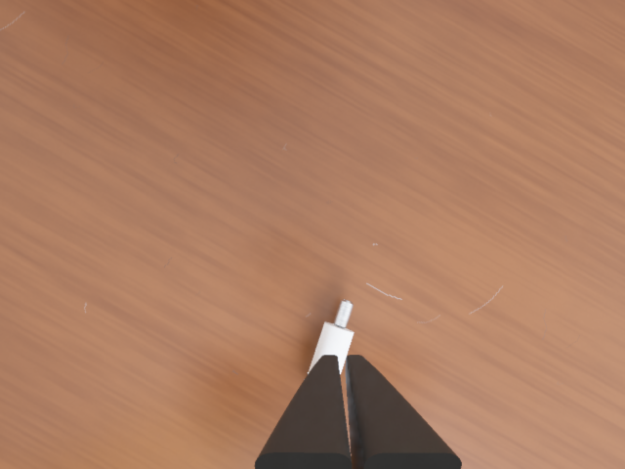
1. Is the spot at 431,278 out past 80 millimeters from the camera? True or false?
true
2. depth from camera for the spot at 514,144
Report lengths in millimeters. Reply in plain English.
In this image, the depth of the spot at 514,144 is roughly 177 millimeters.
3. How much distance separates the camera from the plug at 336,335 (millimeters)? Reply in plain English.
In camera coordinates, the plug at 336,335 has a depth of 152 millimeters.
